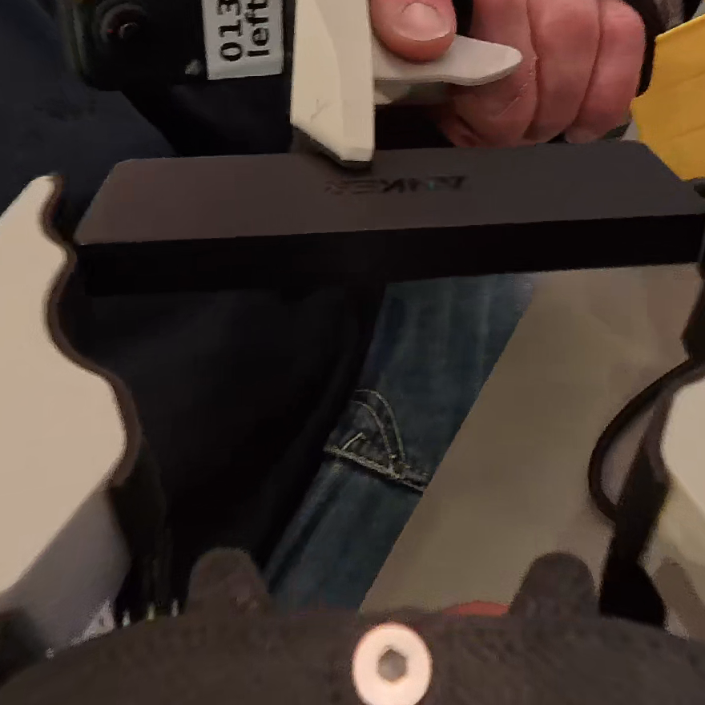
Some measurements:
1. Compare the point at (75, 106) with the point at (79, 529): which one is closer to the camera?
The point at (79, 529) is nearer.
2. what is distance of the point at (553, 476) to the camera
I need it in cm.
The camera is 25.2 centimetres from the point at (553, 476).
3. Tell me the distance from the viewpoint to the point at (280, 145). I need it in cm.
Estimated at 41.9 centimetres.
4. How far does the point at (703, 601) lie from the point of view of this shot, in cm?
About 6.9 centimetres.
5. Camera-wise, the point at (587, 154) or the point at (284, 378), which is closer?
The nearer one is the point at (587, 154).
